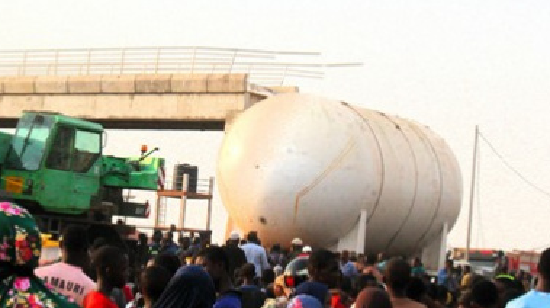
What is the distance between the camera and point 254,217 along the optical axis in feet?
83.9

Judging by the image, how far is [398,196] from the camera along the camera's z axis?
27.9 metres

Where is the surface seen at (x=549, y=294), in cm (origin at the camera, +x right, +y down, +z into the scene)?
(151, 77, 680)

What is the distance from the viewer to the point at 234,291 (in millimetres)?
7250

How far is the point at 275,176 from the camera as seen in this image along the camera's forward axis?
81.7ft

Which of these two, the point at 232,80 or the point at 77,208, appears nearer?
the point at 77,208

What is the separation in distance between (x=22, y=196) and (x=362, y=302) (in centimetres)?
1697

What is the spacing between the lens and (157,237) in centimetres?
2328

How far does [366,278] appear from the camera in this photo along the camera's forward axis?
403 inches

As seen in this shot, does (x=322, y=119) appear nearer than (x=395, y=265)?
No

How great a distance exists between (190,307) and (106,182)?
19.7 m

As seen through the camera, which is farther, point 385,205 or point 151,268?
point 385,205

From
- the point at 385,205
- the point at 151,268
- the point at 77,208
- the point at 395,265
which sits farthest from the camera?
the point at 385,205

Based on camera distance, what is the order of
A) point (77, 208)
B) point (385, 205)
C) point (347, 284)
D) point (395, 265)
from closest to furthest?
point (395, 265), point (347, 284), point (77, 208), point (385, 205)

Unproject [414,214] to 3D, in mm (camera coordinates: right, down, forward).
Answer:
(3321, 1437, 29331)

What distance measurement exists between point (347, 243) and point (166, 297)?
21.3 m

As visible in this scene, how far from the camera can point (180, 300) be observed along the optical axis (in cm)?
504

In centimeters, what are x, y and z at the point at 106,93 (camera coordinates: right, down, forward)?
(-459, -164, 3326)

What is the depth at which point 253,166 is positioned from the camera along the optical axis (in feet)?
82.4

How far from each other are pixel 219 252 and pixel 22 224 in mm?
3807

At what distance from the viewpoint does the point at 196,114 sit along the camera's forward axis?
3165 centimetres

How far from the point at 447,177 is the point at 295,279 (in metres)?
22.6

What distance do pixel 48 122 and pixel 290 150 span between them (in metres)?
5.20
